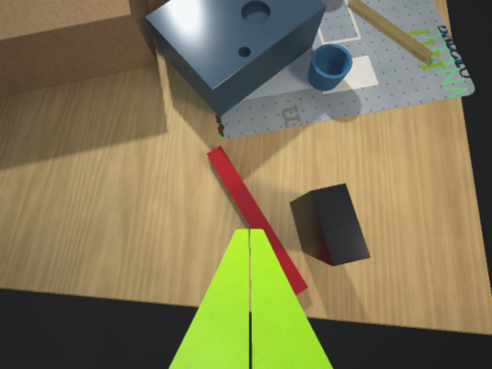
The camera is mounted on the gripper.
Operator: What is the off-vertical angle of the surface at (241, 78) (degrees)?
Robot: 0
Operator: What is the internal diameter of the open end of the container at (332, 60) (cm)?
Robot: 4
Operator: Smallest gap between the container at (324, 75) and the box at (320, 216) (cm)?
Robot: 14
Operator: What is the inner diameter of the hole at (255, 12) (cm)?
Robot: 3
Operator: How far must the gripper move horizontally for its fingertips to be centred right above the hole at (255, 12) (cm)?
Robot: 23
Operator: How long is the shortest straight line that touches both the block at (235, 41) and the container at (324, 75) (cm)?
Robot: 2
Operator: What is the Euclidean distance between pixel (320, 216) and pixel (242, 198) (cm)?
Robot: 9
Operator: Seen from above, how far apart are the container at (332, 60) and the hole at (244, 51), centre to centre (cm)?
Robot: 10
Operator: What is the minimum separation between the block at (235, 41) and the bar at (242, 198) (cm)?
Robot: 4
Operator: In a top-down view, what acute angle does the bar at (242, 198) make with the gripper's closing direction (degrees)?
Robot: 59
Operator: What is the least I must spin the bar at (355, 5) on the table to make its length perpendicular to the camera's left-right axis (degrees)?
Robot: 42
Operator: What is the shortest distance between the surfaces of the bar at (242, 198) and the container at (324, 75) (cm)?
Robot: 14
